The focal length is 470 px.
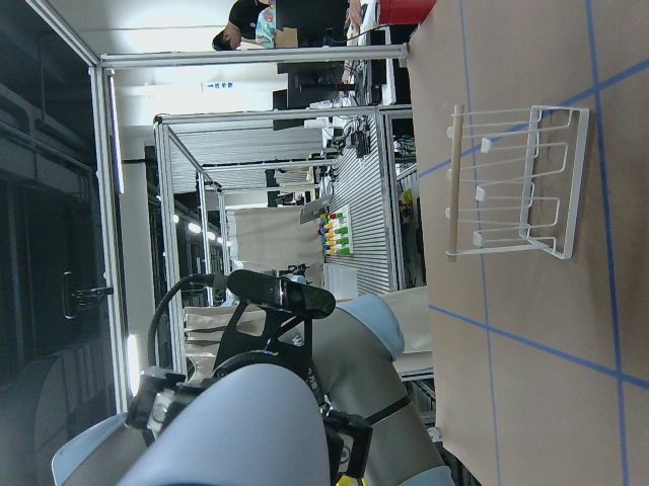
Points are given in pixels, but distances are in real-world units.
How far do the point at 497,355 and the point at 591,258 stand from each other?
400 millimetres

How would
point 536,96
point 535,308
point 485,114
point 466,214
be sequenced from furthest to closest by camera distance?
point 466,214
point 485,114
point 535,308
point 536,96

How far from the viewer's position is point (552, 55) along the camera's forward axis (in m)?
0.74

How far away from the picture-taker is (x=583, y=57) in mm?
667

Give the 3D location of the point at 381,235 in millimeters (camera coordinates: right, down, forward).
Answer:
(260, -27, 2134)

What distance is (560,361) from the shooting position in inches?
31.27

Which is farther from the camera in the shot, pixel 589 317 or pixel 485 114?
pixel 485 114

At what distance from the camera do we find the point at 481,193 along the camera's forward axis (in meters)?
0.69

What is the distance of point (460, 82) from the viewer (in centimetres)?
108.1

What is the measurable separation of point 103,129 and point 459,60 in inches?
38.13

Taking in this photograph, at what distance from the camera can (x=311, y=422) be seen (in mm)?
217

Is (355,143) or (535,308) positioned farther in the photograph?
(355,143)

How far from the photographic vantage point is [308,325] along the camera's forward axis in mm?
395

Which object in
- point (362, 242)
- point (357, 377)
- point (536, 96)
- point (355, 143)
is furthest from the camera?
point (362, 242)

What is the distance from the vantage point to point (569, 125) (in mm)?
709

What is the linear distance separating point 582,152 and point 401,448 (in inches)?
19.88

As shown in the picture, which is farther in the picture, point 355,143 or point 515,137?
point 355,143

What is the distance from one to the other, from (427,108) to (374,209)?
37.10 inches

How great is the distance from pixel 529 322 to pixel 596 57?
0.47 m

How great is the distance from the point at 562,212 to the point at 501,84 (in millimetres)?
302

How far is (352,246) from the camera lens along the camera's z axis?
111.33 inches

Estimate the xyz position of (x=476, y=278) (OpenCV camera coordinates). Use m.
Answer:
(0.354, 0.088, 1.096)

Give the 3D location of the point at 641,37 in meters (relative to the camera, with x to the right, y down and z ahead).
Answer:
(0.383, -0.247, 0.563)
